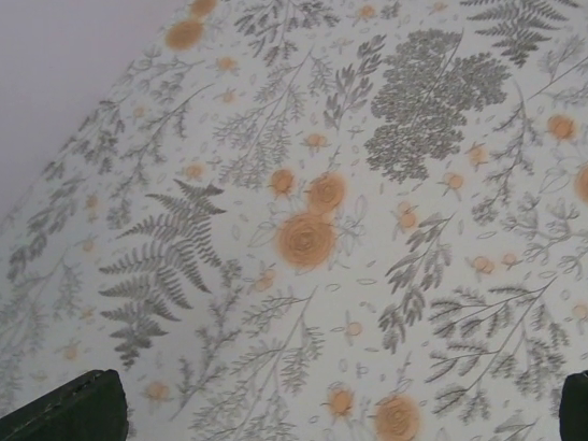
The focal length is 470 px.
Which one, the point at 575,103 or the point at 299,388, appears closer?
the point at 299,388

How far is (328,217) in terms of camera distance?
0.358 metres

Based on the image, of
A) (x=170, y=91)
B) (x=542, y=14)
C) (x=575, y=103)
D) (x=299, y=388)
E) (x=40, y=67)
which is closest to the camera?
(x=299, y=388)

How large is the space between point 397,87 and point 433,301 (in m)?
0.186

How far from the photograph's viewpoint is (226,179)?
0.397 m

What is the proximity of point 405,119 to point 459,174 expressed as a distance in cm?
6.6

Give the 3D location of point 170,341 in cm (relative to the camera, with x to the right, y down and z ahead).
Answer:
(-9.0, 8.9, 35.1)

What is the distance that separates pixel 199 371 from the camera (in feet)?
1.103

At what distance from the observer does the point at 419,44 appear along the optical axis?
402 mm

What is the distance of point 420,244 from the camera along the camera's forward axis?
331mm

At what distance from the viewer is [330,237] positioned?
13.82 inches

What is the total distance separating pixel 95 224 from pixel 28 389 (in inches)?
5.39

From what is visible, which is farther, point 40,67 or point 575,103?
point 40,67

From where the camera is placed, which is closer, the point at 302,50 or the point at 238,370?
the point at 238,370

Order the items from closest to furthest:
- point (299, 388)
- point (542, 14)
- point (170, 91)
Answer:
point (299, 388)
point (542, 14)
point (170, 91)

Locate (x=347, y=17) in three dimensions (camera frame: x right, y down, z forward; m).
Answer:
(0.051, -0.190, 0.436)

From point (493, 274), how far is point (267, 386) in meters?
0.174

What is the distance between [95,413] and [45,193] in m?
0.404

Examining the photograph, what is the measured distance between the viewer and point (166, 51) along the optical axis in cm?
47.8

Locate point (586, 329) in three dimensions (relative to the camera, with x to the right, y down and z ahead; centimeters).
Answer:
(18.7, 7.0, 27.9)

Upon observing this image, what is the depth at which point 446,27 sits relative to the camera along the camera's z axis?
0.403 meters

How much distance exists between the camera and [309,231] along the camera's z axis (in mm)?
358

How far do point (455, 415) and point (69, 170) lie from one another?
0.386 meters
